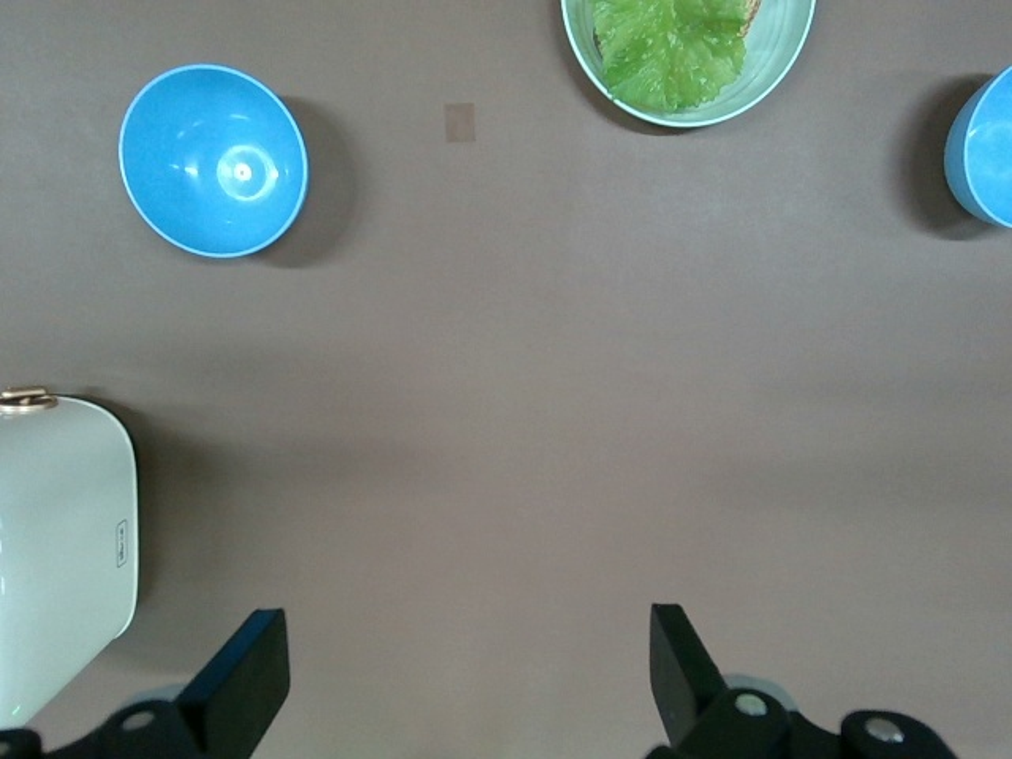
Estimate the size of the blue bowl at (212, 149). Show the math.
True size ≈ 13.3 cm
Edge pixels: (149, 224), (276, 97)
Size in the image = √((276 - 149)² + (224 - 97)²) = 180 px
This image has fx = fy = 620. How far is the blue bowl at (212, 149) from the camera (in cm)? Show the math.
Distance = focal length × true size / size in the image = 620 × 13.3 / 180 = 45.8 cm
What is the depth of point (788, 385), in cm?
55.9
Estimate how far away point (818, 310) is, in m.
0.546
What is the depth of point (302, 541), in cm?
56.8
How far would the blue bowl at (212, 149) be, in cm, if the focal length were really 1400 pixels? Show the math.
Distance = focal length × true size / size in the image = 1400 × 13.3 / 180 = 103.4 cm
